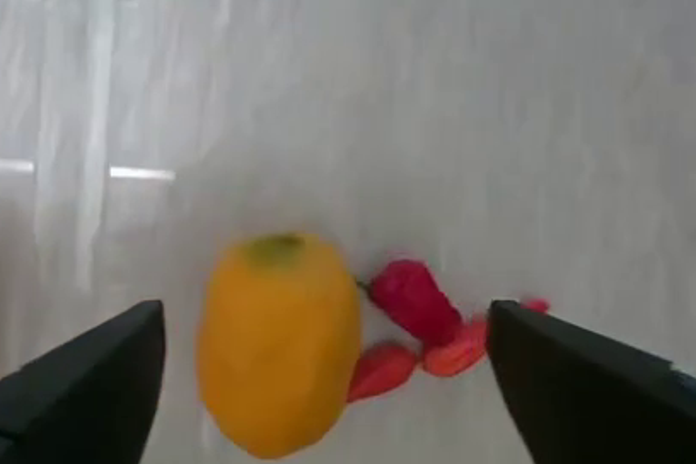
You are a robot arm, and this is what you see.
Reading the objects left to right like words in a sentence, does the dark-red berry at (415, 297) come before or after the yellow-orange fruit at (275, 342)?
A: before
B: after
B: after
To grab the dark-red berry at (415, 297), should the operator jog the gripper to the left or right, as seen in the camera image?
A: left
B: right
B: right
